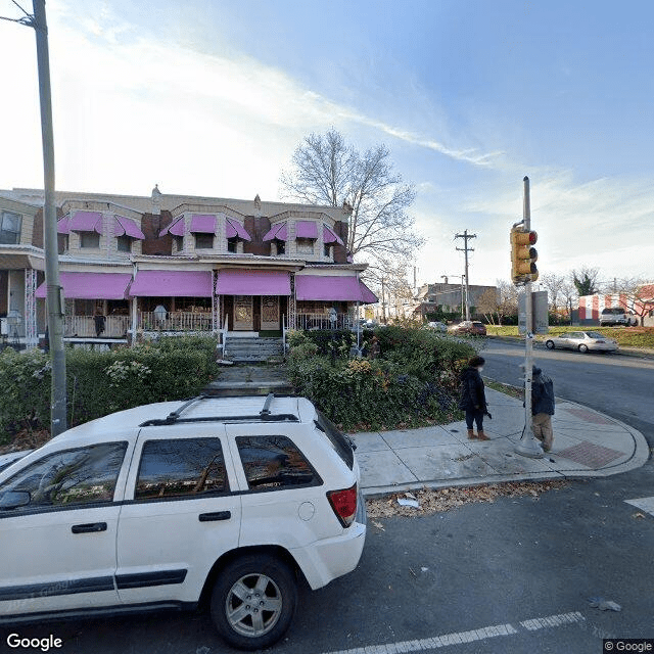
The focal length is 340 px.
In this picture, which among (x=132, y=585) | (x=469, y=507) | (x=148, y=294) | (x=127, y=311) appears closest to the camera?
(x=132, y=585)

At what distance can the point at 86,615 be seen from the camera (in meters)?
2.41

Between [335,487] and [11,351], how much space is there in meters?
8.06

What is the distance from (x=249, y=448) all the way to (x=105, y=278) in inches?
614

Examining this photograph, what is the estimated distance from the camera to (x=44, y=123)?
4.95 metres

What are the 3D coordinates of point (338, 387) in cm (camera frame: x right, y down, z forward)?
(27, 140, 776)

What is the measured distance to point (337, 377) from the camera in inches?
305

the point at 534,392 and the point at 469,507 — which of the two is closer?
the point at 469,507

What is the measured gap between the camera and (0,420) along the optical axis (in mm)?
6523

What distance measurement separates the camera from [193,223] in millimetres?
17125

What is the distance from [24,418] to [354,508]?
7356 mm

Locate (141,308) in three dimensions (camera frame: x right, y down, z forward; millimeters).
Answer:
(-9293, -947, 16859)

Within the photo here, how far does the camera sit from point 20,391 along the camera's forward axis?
21.7 ft

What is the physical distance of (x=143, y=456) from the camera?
8.73ft

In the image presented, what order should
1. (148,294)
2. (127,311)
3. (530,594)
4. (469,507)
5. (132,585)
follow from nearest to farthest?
(132,585)
(530,594)
(469,507)
(148,294)
(127,311)

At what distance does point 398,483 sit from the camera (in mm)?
5125

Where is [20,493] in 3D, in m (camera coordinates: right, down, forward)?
(-2.30, 1.25, 2.52)

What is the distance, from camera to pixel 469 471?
18.1 ft

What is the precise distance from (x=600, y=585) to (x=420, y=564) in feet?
5.30

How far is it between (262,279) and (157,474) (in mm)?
12383

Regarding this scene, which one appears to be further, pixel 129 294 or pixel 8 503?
pixel 129 294

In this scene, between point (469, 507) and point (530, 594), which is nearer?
point (530, 594)

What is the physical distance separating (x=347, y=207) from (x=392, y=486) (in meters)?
18.0
